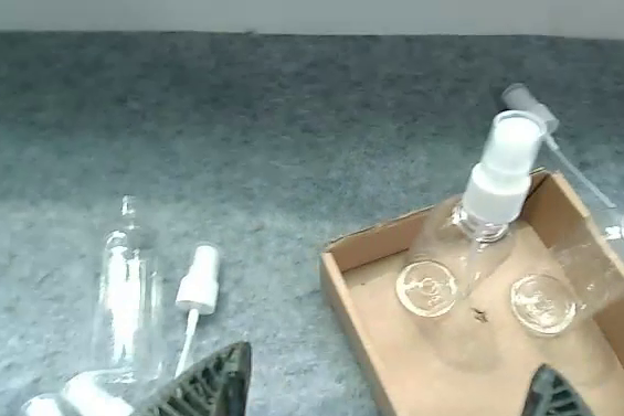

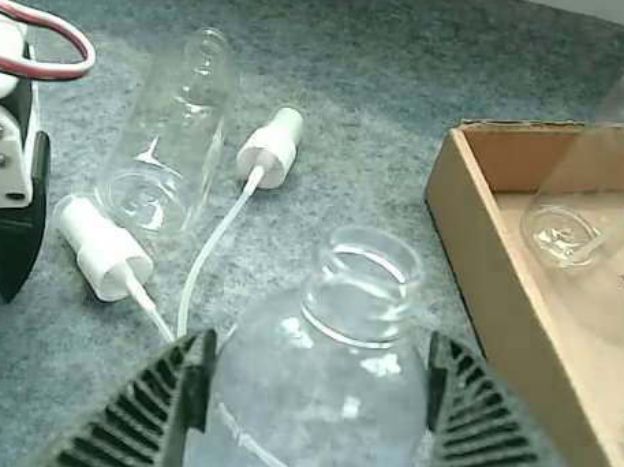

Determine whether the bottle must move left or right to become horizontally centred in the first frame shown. Left
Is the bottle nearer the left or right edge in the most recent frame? Left
